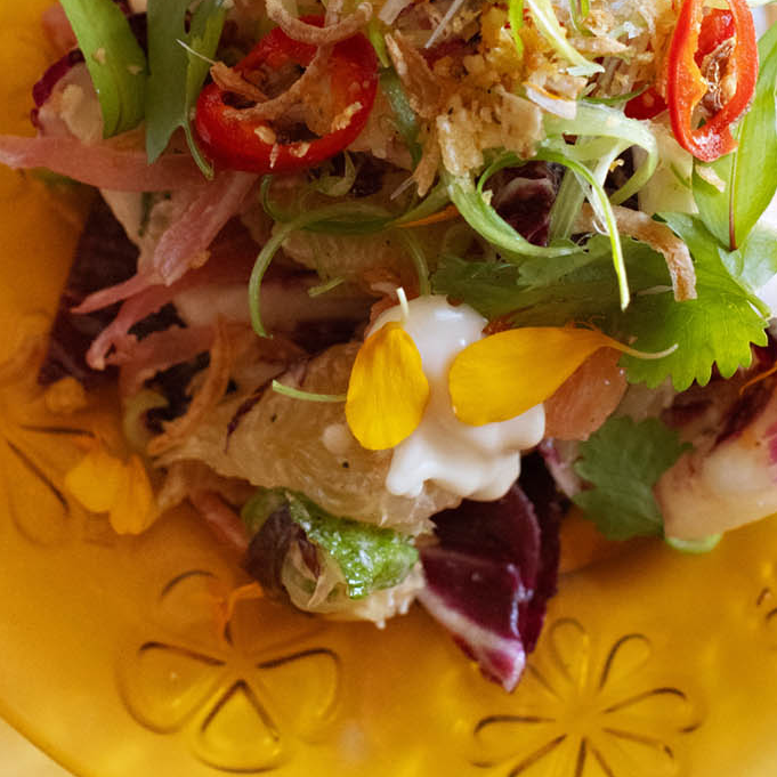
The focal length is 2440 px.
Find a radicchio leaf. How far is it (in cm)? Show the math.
Location: (496, 571)
Endpoints: (480, 671), (526, 454)
Apparent span = sqrt((526 - 480)**2 + (671 - 454)**2) = 222 px
Real span ~ 3.9 cm
Distance = focal length * real span / apparent span = 2440 * 3.9 / 222 = 42.9 cm
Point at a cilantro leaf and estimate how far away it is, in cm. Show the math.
Location: (649, 306)
Endpoints: (435, 274), (763, 320)
Apparent span = sqrt((763 - 435)**2 + (320 - 274)**2) = 331 px
Real span ~ 5.4 cm
Distance = focal length * real span / apparent span = 2440 * 5.4 / 331 = 39.8 cm
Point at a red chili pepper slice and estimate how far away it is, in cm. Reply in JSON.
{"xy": [713, 75], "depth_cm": 39.5}
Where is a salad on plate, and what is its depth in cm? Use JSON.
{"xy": [478, 173], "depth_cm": 38.8}
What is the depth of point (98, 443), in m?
0.440
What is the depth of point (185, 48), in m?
0.411
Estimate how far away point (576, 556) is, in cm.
44.9
